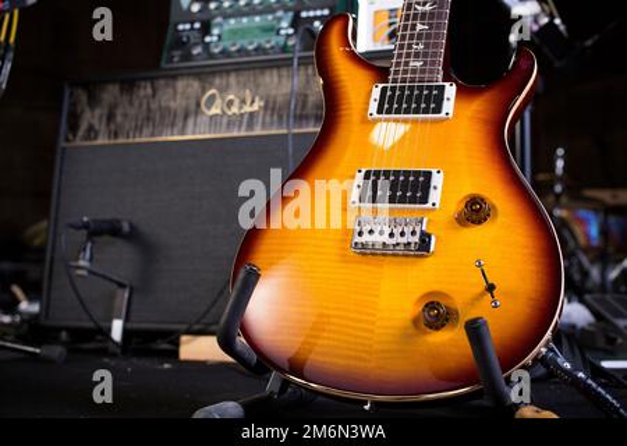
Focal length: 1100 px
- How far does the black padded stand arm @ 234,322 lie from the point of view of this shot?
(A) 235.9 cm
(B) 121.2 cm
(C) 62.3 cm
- (B) 121.2 cm
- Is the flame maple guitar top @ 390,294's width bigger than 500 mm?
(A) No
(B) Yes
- (A) No
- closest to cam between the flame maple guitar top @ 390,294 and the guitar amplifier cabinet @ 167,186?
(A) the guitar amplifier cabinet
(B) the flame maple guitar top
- (B) the flame maple guitar top
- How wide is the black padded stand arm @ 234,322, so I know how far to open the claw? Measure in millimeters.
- 22 mm
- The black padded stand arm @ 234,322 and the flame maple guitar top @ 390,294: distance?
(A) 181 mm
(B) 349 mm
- (A) 181 mm
